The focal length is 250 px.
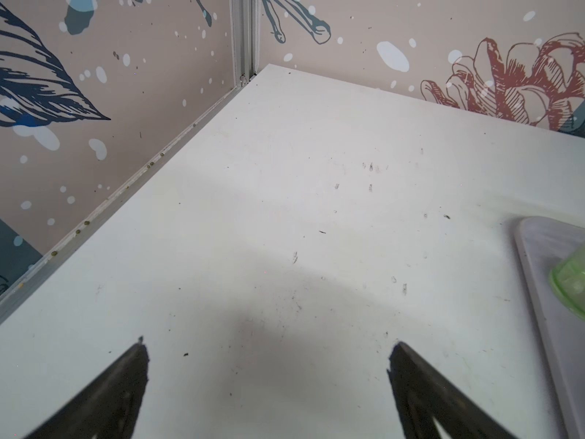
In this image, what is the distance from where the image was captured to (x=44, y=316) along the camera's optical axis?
174 millimetres

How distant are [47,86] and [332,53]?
0.43 metres

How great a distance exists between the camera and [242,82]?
1.681 feet

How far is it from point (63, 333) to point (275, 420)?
16.6 centimetres

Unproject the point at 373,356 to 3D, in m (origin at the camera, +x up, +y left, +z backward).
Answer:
(-0.095, -0.059, -0.193)

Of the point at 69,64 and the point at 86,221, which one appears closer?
the point at 69,64

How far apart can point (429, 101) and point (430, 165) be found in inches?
7.63

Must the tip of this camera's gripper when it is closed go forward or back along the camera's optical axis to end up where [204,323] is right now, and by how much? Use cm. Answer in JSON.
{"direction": "forward", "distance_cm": 9.4}

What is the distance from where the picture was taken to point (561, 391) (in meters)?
0.20

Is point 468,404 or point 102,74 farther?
point 102,74

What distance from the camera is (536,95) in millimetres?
421

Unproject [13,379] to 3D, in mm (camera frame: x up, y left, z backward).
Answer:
(-101, 189, -150)

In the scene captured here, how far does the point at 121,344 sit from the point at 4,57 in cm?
23.3

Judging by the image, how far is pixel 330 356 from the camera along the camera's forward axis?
18.9 cm

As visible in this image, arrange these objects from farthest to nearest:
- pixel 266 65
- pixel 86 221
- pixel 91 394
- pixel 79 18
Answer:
pixel 266 65, pixel 86 221, pixel 79 18, pixel 91 394

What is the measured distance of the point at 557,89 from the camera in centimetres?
41.0

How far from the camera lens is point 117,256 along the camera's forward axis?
8.28 inches

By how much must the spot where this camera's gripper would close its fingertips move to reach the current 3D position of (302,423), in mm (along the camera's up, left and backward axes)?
(-74, -16, -68)

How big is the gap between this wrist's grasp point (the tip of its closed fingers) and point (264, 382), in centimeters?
9.7

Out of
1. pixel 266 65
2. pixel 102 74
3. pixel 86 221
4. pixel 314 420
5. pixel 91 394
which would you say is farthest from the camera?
pixel 266 65

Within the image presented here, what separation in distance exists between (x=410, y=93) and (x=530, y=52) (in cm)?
15.4

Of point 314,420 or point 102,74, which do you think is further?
point 102,74

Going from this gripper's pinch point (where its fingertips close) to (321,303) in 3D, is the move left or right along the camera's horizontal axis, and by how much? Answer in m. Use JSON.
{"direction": "right", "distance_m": 0.033}

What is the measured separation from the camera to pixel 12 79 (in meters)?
0.18

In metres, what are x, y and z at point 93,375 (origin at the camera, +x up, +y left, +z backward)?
(-0.100, 0.137, -0.159)

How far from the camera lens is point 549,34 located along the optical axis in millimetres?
375

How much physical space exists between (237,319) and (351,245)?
12.6 centimetres
